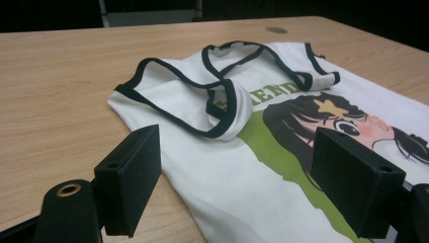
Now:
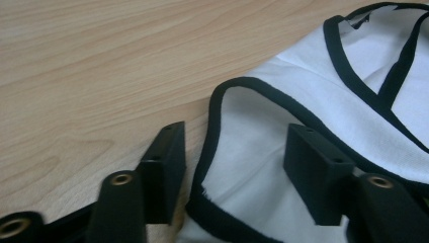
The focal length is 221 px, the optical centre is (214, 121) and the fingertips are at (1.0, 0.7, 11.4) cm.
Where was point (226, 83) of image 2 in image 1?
[146, 59]
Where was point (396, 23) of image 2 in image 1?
[245, 51]
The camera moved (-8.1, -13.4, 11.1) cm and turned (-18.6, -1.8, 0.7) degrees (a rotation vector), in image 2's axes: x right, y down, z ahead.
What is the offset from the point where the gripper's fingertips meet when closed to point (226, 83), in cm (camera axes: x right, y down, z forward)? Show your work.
Same point in image 1: (146, 59)
Lens distortion: small
With the camera's turn undone = (146, 59) rotated by (18.6, 1.8, -0.7) degrees = (142, -27)
Disparity in y = -27 - 83 = -110 px
Pixels from centre = -27 - 121 = -148 px
Depth = (focal length * move down - pixels from centre * move ahead) / disparity = (221 * (-13.4) - (-148) * 11.1) / (-110) = (-2961.4 - (-1642.8)) / (-110) = -1318.6 / (-110) = 12.0 cm
Right of the camera = (x - centre x) * depth / focal length = (226 - 214) * 12.0 / 221 = 0.7 cm
Down from the camera = (y - centre y) * depth / focal length = (83 - 121) * 12.0 / 221 = -2.1 cm
From the fingertips = (right, down, depth) - fingertips = (0.7, -2.1, 12.0) - (1.0, 0.7, 11.4) = (-0.3, -2.8, 0.6) cm
If I closed now, would that point be between the fingertips? no
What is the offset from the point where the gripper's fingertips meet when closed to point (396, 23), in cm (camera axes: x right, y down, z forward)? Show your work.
Same point in image 1: (245, 51)
Lens distortion: small
With the camera's turn undone = (245, 51) rotated by (18.6, 1.8, -0.7) degrees = (257, -42)
Disparity in x = 257 - 396 = -139 px
Pixels from centre = 257 - 214 = 43 px
Depth = (focal length * move right - pixels from centre * move ahead) / disparity = (221 * (-8.1) - 43 * 11.1) / (-139) = (-1790.1 - 477.3) / (-139) = -2267.4 / (-139) = 16.3 cm
Right of the camera: about 13.6 cm
Down from the camera: about -7.3 cm
From the fingertips = (right, down, depth) - fingertips = (13.6, -7.3, 16.3) - (1.0, 0.7, 11.4) = (12.6, -8.0, 4.9) cm
If I closed now, would that point be between the fingertips? no
